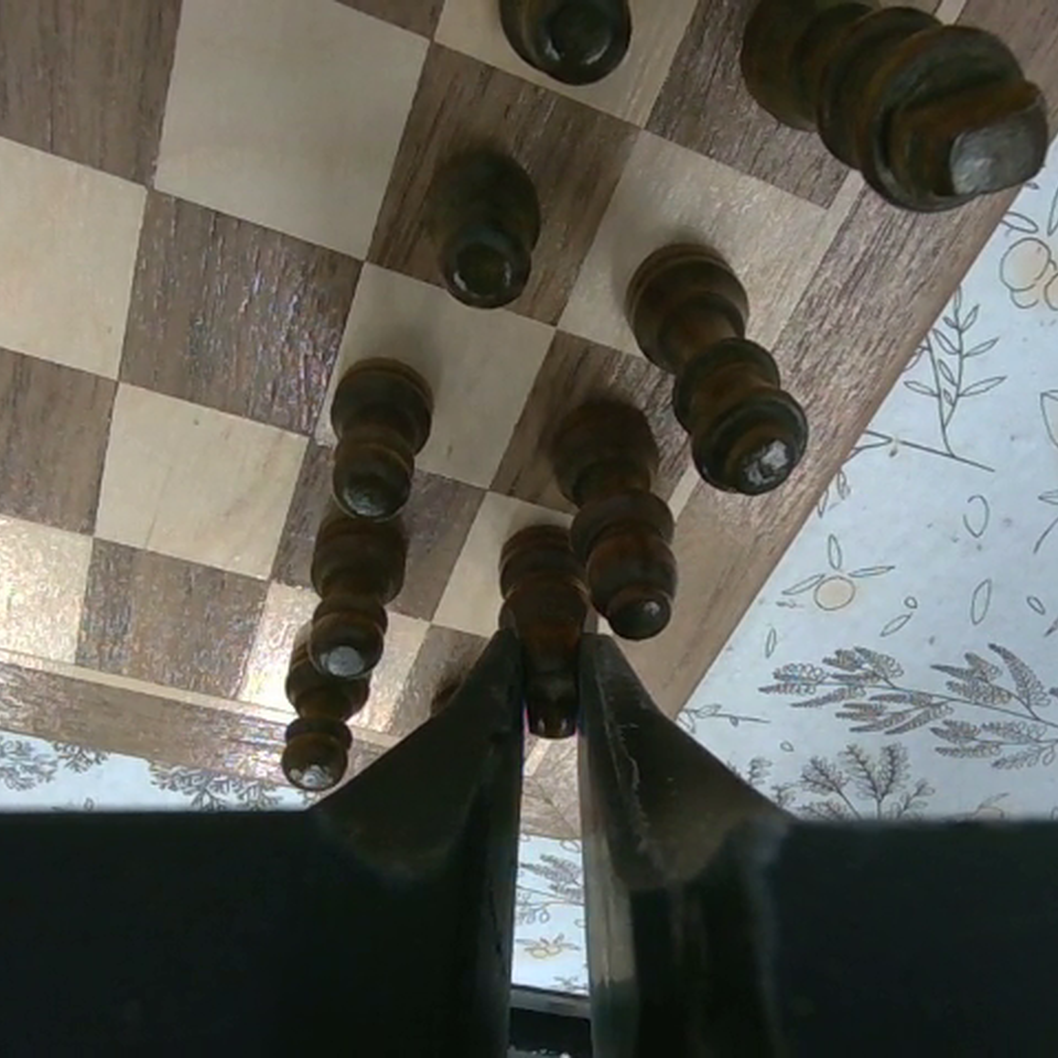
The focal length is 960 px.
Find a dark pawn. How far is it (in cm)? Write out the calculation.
Location: (741, 417)
Edge pixels: (675, 389), (762, 347)
Apparent span = sqrt((762 - 675)^2 + (389 - 347)^2) = 97 px
Real span ≈ 1.1 cm
Depth = focal length * real span / apparent span = 960 * 1.1 / 97 = 10.9 cm
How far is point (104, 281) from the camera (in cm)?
13.5
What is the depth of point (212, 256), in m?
0.134
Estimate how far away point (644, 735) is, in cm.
10.0
